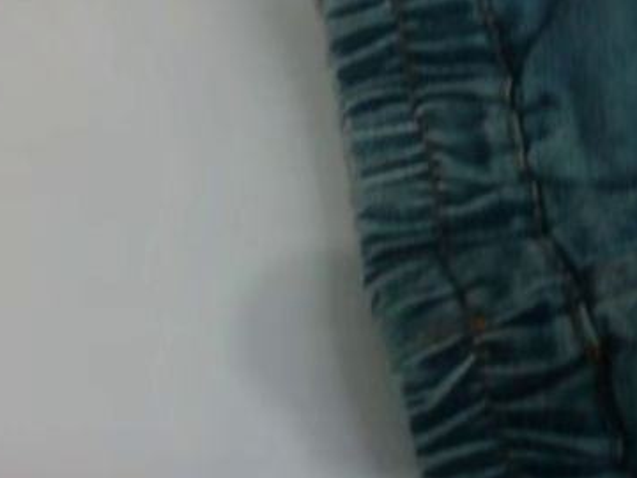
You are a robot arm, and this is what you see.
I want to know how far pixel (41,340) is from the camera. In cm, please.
23.4 centimeters

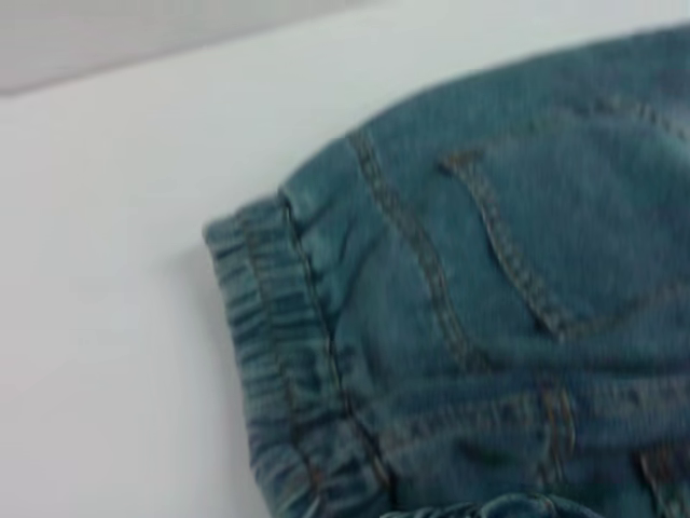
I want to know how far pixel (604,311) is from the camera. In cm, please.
28.0 centimeters

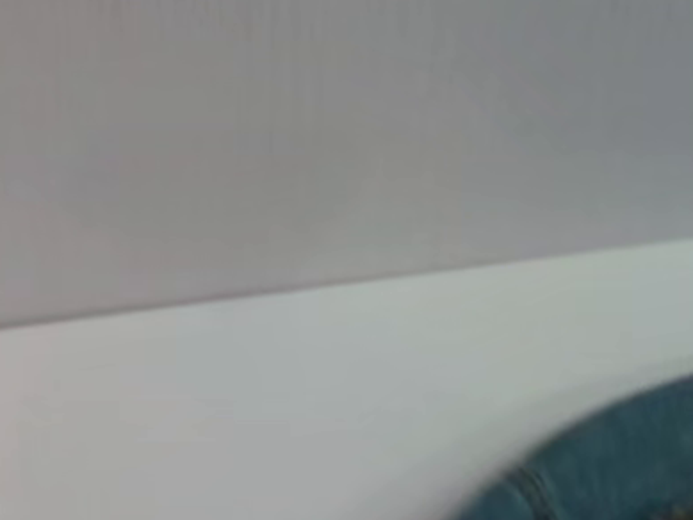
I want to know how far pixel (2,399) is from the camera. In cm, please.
36.4 centimeters

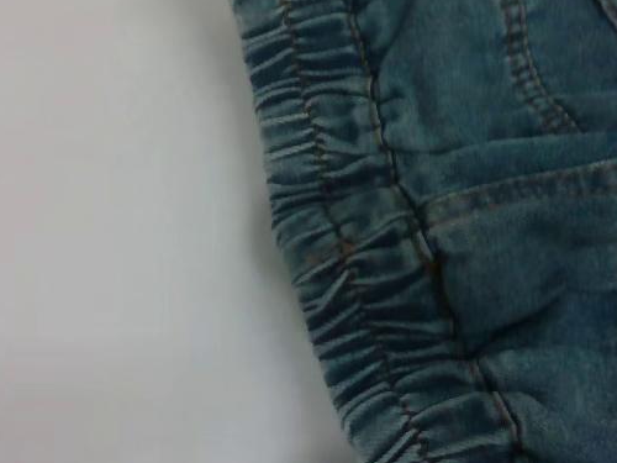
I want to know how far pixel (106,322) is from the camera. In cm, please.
22.8 centimeters

